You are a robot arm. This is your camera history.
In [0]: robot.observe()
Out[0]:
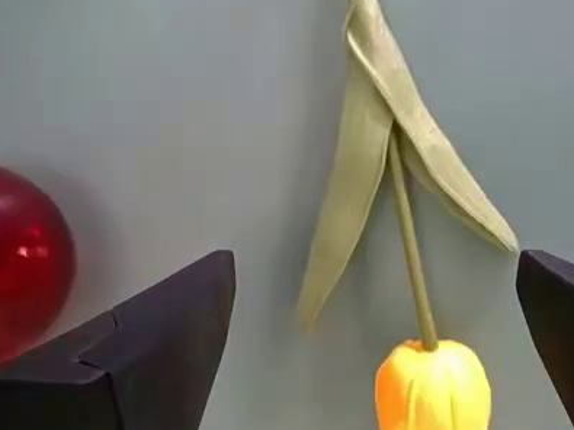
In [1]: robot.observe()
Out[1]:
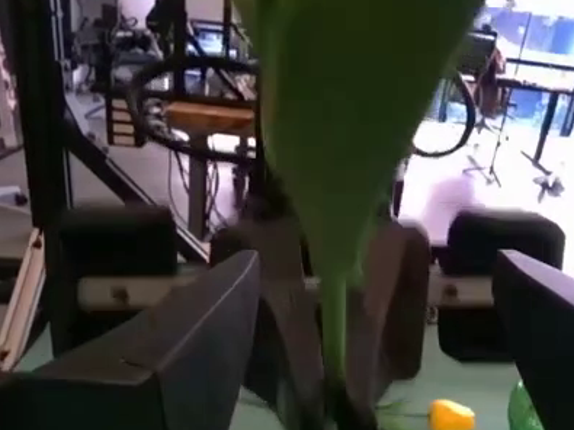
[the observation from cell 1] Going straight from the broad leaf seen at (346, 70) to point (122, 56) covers 1921 millimeters.
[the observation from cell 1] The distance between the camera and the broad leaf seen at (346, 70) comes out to 81 millimeters.
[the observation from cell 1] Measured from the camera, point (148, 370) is 61 millimeters away.
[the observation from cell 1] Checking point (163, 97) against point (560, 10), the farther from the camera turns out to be point (560, 10).
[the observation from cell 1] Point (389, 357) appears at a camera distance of 159 millimeters.
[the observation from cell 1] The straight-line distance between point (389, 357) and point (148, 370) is 115 millimeters.
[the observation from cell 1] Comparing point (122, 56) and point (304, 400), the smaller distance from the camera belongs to point (304, 400).
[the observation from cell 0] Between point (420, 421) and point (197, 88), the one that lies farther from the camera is point (197, 88).
